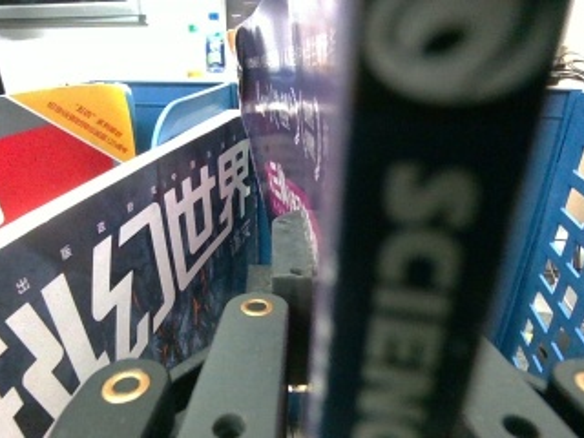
the surface at x=68, y=396 depth	9.1 cm
camera depth of the surface at x=148, y=351	12.8 cm
depth reading for the surface at x=22, y=72	139.2 cm
camera depth of the surface at x=2, y=365	7.3 cm
depth offset the surface at x=524, y=314 relative to the surface at x=99, y=404	16.1 cm
distance camera to the surface at x=524, y=271	21.5 cm
